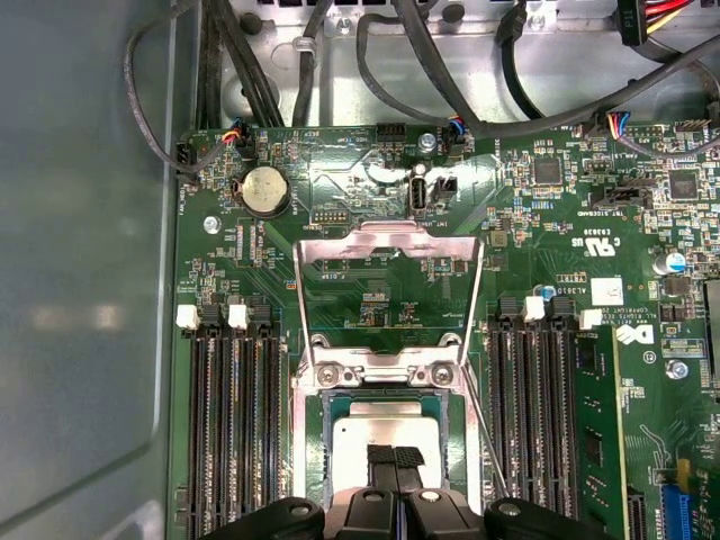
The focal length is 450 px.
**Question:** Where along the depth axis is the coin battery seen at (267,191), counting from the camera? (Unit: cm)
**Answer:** 18.9 centimetres.

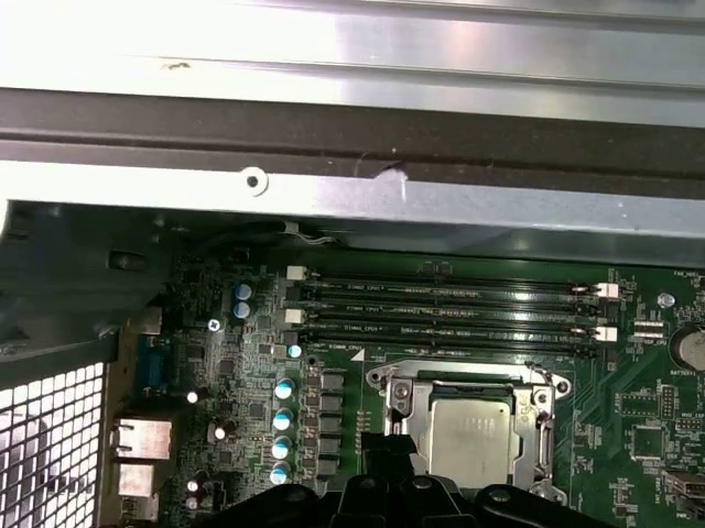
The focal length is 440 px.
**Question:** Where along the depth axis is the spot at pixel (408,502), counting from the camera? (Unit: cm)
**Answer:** 10.1 centimetres.

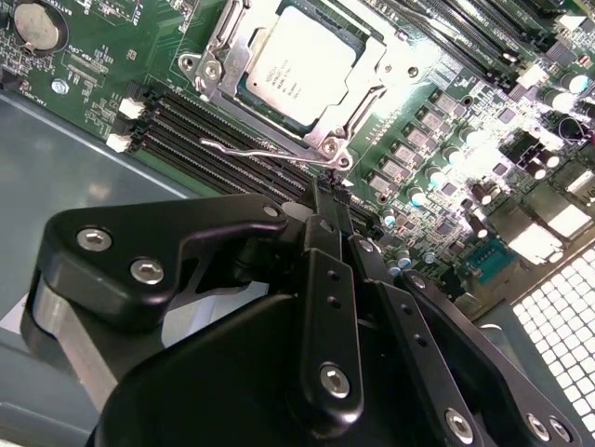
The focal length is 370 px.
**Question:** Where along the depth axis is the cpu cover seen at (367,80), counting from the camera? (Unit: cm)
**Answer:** 17.4 centimetres.

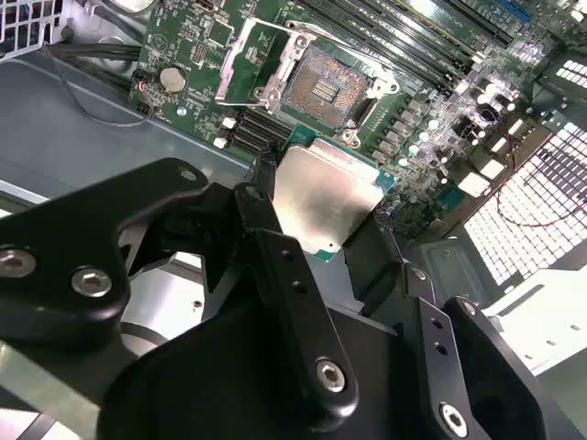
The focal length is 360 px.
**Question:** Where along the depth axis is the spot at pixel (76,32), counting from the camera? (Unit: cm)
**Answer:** 29.3 centimetres.

